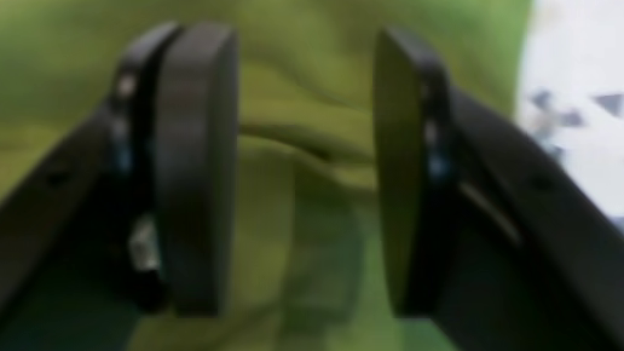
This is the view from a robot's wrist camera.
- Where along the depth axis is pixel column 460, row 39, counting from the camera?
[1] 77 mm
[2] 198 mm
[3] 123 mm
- [2]
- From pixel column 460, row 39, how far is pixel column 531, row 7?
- 24 mm
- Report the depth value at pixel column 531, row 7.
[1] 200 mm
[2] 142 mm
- [1]
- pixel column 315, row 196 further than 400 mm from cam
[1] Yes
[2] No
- [2]
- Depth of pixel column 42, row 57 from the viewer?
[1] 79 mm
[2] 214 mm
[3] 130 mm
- [2]
